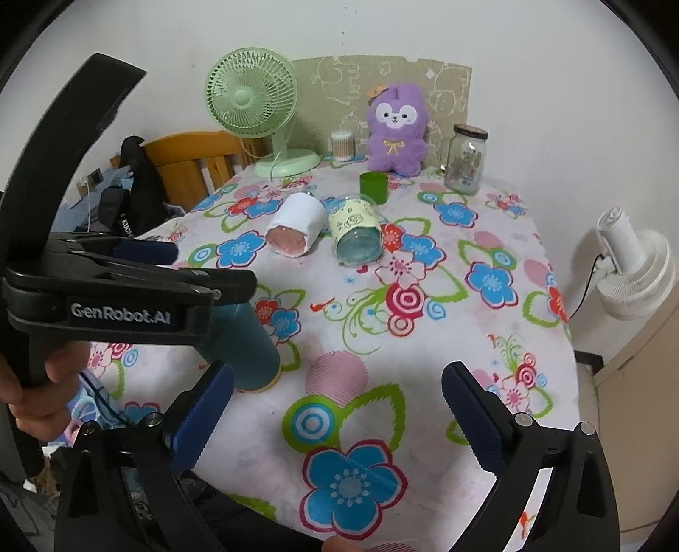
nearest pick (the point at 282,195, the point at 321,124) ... the point at 282,195
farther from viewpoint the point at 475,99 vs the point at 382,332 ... the point at 475,99
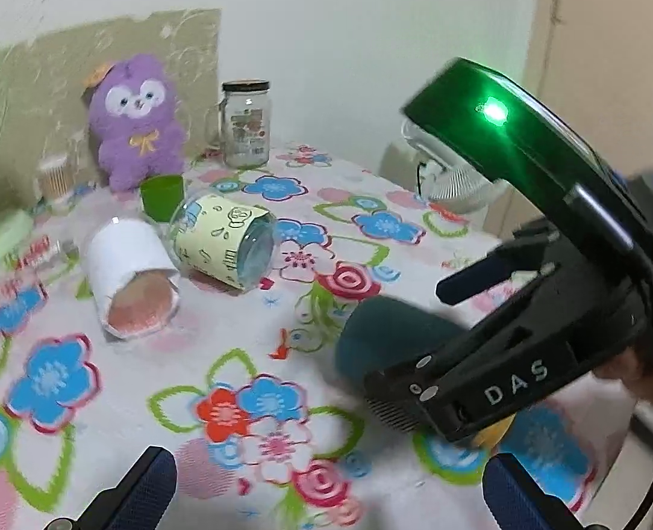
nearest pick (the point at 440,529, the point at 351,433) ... the point at 440,529
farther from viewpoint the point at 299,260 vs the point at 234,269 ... the point at 299,260
